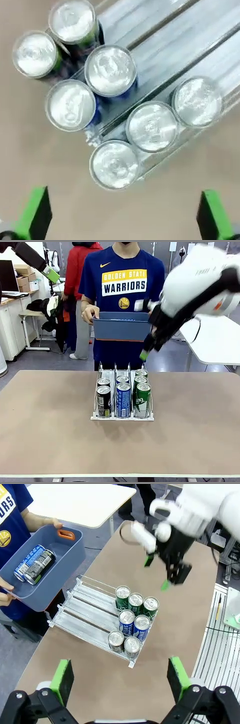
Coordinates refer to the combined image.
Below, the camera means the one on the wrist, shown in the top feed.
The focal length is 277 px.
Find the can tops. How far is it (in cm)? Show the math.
Pixel: (112, 70)
Endpoints: (110, 45), (110, 98)
Size in the image = 98 - 45 = 53 px
True size: about 5.3 cm
Depth = focal length * true size / size in the image = 277 * 5.3 / 53 = 27.7 cm
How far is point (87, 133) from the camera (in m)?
0.412
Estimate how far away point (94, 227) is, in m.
0.418
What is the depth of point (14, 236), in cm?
9.5
